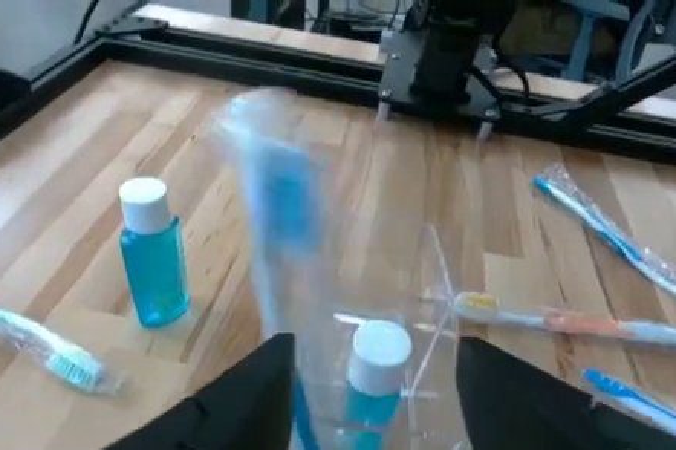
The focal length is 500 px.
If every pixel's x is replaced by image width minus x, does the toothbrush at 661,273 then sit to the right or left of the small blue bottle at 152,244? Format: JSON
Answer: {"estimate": "left"}
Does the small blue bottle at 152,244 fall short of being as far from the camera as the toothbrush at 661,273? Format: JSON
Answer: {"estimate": "yes"}
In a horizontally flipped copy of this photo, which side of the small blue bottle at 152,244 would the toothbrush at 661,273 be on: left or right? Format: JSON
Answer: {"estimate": "left"}
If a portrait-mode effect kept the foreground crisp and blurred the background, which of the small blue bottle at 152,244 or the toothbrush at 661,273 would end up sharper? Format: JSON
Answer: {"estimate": "the small blue bottle"}
